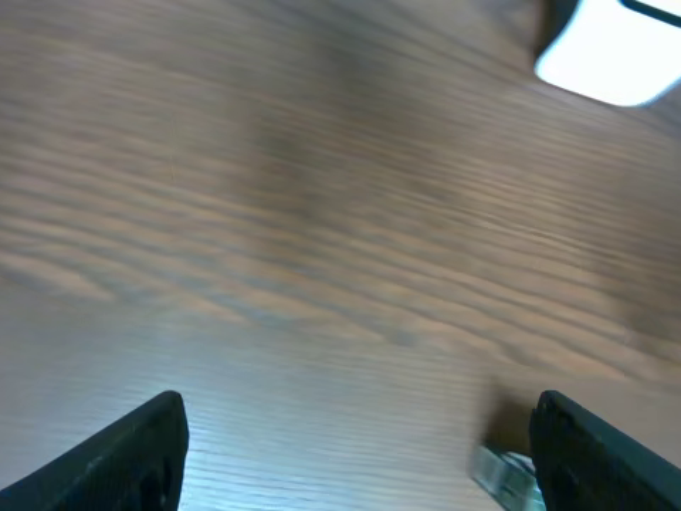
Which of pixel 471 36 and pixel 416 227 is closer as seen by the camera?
pixel 416 227

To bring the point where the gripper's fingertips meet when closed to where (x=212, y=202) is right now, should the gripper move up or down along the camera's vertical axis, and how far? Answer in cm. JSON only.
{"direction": "up", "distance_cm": 6.6}

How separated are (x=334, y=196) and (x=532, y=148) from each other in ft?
0.49

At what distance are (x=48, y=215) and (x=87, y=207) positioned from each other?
0.066 ft

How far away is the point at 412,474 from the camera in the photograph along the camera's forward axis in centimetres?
28.3

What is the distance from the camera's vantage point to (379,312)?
290 millimetres

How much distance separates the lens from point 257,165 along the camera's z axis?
0.939ft

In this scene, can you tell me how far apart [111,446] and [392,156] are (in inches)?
10.25

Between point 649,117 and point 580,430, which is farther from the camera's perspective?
point 649,117

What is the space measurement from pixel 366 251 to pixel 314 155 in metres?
0.07

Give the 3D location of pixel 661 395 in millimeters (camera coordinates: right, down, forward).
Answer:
(231, 101, 320)

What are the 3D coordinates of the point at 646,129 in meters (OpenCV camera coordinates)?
(0.233, -0.096, 0.341)

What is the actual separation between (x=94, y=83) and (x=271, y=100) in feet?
0.34

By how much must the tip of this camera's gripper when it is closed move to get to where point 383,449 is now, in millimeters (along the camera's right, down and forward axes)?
(25, 85, 187)

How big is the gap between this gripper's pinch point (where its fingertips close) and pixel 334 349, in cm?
18.9

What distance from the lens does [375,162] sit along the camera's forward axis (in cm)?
30.0

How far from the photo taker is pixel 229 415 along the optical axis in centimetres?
26.8

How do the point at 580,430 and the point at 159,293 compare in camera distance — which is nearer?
the point at 580,430

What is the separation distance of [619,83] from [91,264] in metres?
0.36

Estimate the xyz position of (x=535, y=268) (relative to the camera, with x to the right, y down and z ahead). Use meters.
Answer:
(0.134, 0.009, 0.312)

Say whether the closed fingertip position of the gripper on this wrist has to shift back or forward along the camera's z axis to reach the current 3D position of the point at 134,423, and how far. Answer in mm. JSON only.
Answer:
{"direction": "back", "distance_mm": 19}

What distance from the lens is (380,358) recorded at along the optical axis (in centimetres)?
28.7

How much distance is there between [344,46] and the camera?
30.4cm

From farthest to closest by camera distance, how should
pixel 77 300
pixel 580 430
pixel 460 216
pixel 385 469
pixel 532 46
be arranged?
1. pixel 532 46
2. pixel 460 216
3. pixel 385 469
4. pixel 77 300
5. pixel 580 430

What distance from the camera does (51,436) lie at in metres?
0.25

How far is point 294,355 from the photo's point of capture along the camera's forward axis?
278 mm

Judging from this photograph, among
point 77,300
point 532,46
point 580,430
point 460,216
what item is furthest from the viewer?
point 532,46
